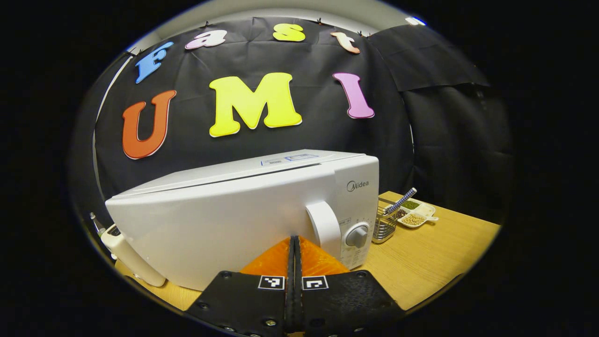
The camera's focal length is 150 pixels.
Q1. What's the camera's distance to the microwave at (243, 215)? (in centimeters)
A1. roughly 11.9 centimeters

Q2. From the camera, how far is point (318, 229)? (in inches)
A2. roughly 4.6 inches

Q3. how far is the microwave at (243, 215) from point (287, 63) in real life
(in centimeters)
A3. roughly 70.4 centimeters

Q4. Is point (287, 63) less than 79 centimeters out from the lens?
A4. yes

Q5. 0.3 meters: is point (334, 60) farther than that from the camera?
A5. yes

